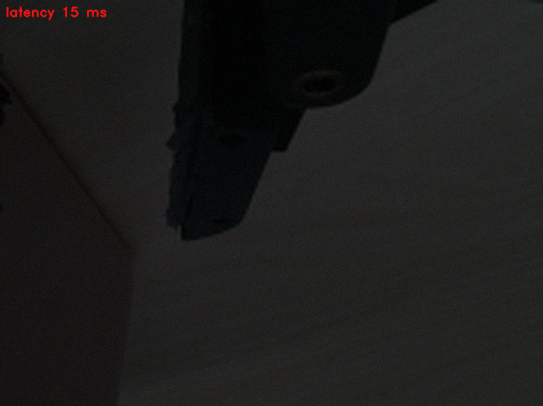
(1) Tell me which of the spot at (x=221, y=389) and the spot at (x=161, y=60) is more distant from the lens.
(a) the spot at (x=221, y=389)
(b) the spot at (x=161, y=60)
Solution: a
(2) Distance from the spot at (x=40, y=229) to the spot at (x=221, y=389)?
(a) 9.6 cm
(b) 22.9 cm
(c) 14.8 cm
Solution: c
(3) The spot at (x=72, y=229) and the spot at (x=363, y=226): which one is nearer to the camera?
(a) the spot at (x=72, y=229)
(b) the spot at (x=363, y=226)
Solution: a
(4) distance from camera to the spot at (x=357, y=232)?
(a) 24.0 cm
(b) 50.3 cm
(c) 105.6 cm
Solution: a
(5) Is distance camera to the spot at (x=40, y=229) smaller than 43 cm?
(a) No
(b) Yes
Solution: b
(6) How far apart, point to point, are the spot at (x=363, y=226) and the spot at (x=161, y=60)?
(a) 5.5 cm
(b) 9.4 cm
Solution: b
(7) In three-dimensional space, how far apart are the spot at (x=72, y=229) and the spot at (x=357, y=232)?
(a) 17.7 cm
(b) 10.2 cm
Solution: b
